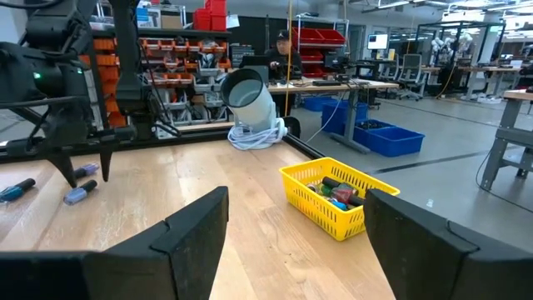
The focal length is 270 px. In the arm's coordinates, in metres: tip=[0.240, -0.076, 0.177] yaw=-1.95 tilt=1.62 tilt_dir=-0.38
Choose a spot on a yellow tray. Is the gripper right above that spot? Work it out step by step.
Yellow tray: at (343, 223)
Spot straight below the gripper: below the picture
Offset right in the picture ≈ 0.085 m
Offset up in the picture ≈ 0.200 m
Picture right, in the arm's axes = (cos(yaw), sin(yaw)) = (cos(-1.95), sin(-1.95)) = (-0.370, -0.929)
Picture up, in the arm's axes = (-sin(yaw), cos(yaw)) = (0.929, -0.370)
Move = offset right * picture right + offset up * picture up = 0.085 * (-0.370, -0.929) + 0.200 * (0.929, -0.370) = (0.154, -0.153) m
New position = tip + move = (0.240, -0.076) + (0.154, -0.153) = (0.394, -0.229) m
Distance to move = sqrt(0.154^2 + (-0.153)^2) = 0.217 m
Lined up (within 0.02 m)? 0.217 >= 0.02, so no
